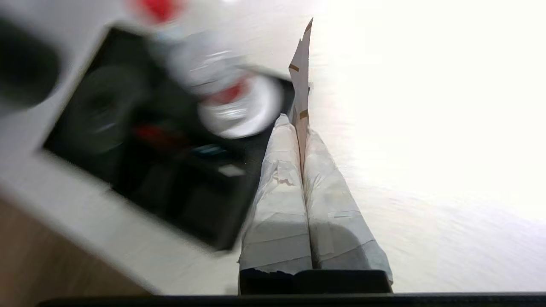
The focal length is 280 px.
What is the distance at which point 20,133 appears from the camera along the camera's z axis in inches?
16.99

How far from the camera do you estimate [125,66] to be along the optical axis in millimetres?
419

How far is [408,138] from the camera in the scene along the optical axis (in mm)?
328

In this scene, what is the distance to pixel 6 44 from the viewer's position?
15.55 inches

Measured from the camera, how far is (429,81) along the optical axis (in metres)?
0.339

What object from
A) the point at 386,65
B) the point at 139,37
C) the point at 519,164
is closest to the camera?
the point at 519,164

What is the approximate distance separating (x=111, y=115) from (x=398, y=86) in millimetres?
397

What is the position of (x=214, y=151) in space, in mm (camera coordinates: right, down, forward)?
(-69, -4, 318)

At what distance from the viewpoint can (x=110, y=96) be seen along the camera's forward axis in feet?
1.323

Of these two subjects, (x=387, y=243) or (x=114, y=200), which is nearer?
(x=387, y=243)

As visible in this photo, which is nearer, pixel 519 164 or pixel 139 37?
pixel 519 164

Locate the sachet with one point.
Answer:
(302,72)

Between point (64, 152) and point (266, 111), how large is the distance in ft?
1.041

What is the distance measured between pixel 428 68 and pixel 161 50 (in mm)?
379

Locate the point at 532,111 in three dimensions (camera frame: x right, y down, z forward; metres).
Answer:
(0.296, -0.050, 0.305)

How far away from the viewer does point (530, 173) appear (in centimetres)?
29.1

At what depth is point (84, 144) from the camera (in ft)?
1.315

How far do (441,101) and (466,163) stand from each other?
0.080 metres
